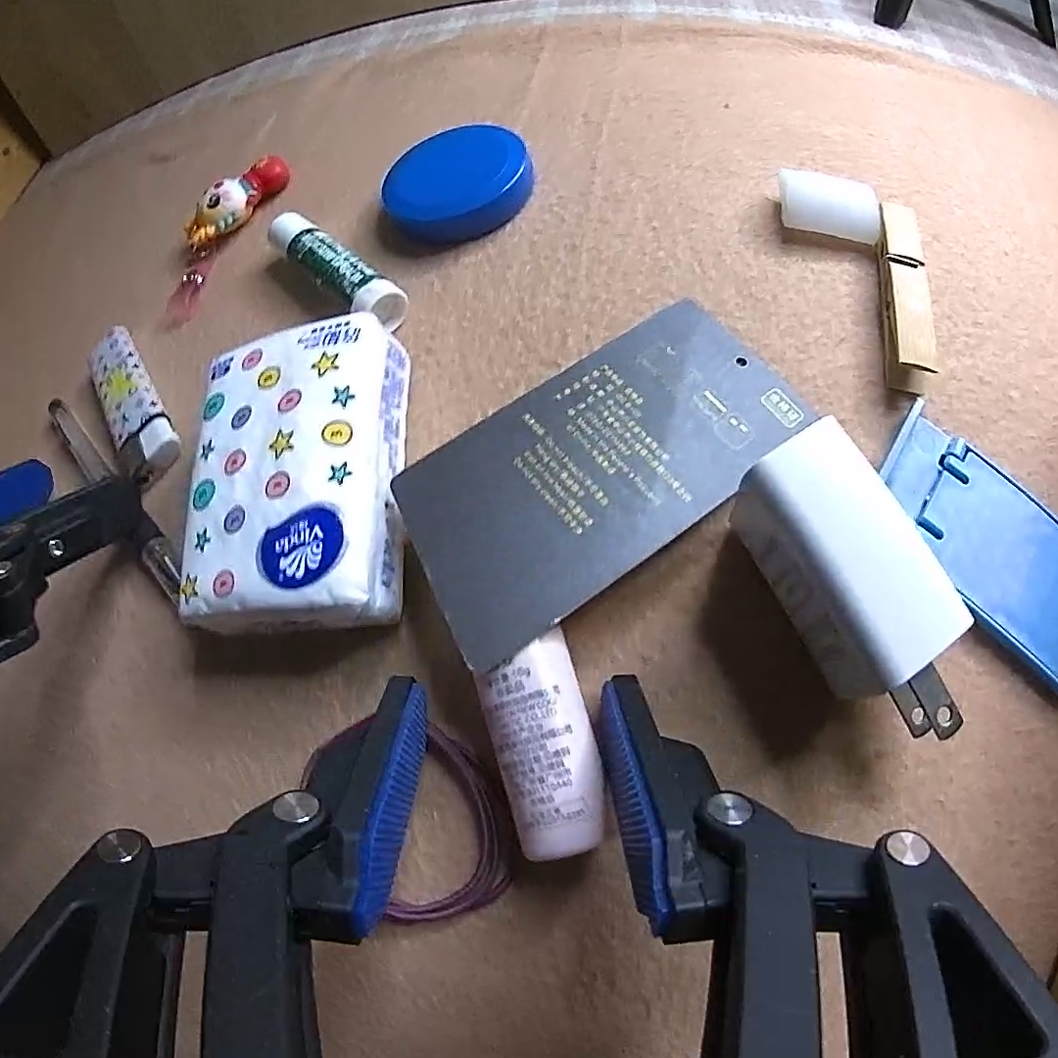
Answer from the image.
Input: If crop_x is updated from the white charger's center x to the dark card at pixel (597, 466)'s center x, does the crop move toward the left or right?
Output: Left.
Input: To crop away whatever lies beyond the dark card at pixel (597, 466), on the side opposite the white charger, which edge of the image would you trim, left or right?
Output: Left.
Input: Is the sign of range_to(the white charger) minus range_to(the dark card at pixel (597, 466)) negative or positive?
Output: Negative.
